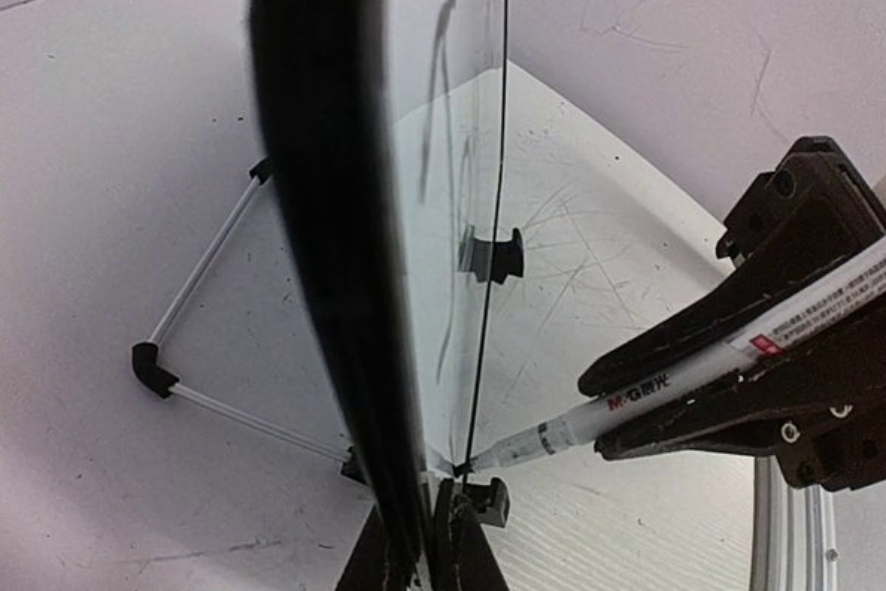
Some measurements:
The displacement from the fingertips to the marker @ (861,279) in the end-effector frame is 9.4 cm to the right, 4.7 cm up and 1.0 cm forward.
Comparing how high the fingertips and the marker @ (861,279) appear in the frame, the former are lower.
